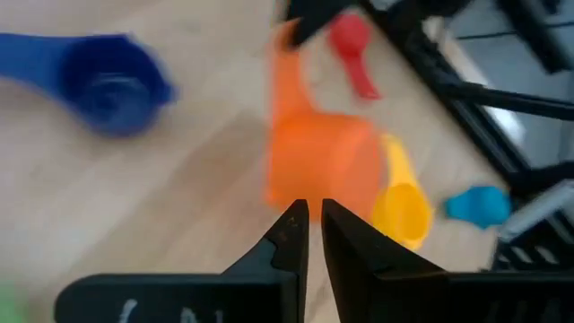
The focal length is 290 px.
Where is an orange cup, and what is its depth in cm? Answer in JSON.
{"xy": [326, 156], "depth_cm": 17.3}
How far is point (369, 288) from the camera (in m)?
0.061
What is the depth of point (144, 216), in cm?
24.6
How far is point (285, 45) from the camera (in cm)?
17.2
